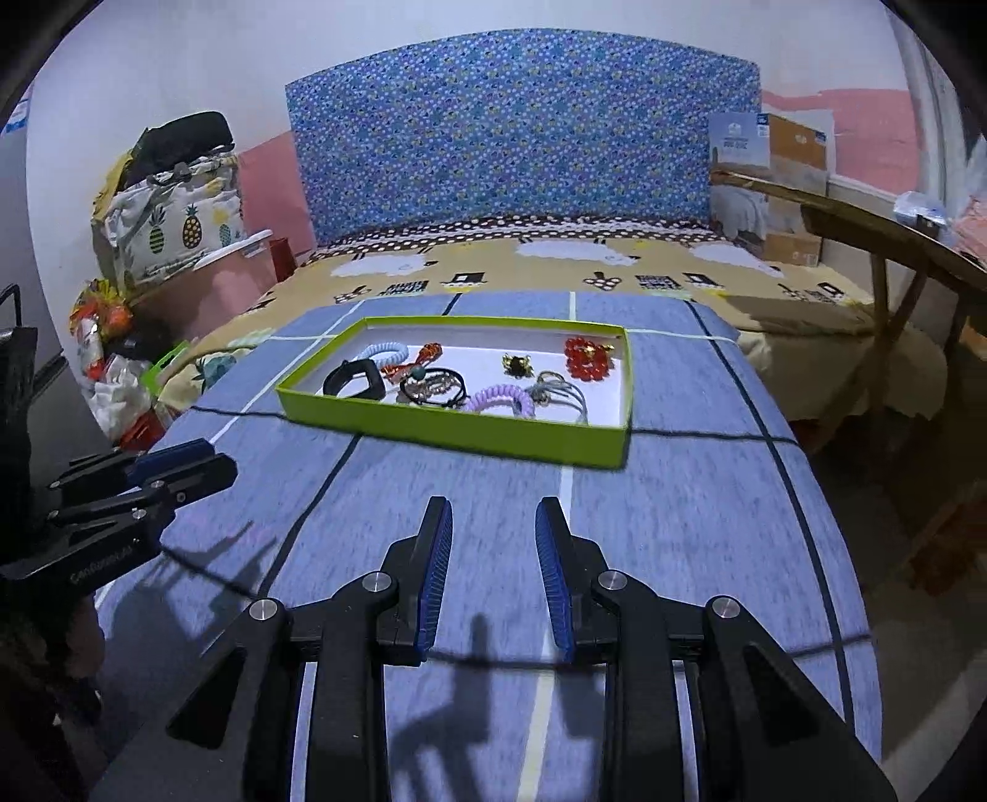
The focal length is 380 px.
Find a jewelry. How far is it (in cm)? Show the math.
Pixel: (498, 393)
Opposite edges: (471, 396), (533, 402)
Span in the image = √((533 - 471)² + (402 - 396)²) = 62 px
Physical span ≈ 4.8 cm
Depth = focal length × physical span / span in the image = 380 × 4.8 / 62 = 29.4 cm
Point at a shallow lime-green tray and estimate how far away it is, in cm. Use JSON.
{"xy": [549, 441], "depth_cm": 23.0}
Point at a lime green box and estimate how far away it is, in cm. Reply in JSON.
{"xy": [591, 443], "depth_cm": 22.2}
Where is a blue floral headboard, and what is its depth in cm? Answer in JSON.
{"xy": [536, 121], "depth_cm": 109.2}
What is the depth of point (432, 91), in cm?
103.5
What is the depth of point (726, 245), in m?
1.031
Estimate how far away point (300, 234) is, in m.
1.386
